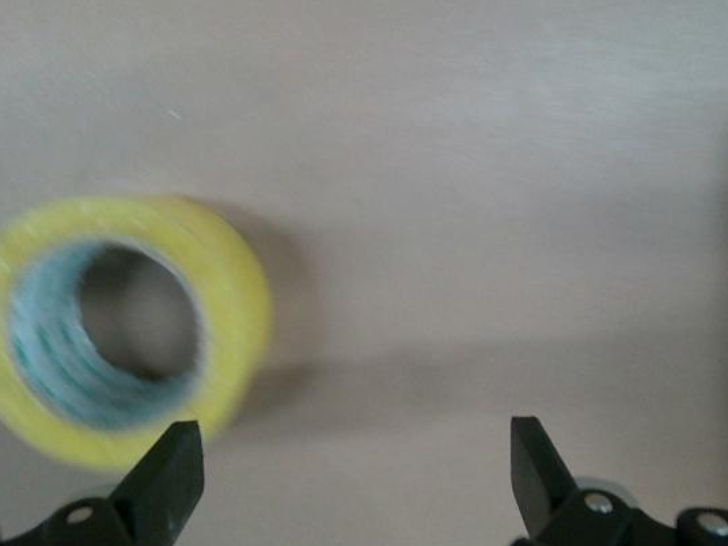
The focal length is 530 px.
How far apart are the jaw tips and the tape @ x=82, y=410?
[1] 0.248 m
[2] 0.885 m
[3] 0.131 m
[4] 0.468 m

3

